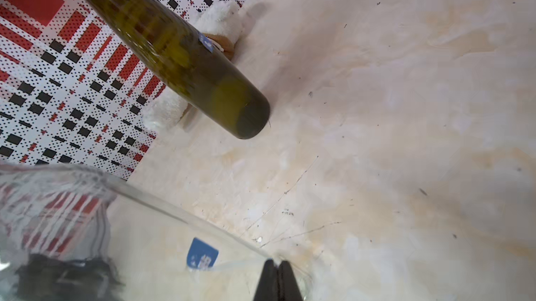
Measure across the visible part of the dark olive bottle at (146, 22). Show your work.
Physical span ≈ 5.5 cm
Edge pixels: (127, 44), (162, 5)
Span in pixels = √((162 − 127)² + (44 − 5)²) = 52 px
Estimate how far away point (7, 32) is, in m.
0.50
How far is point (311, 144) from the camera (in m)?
0.29
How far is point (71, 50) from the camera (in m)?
0.57
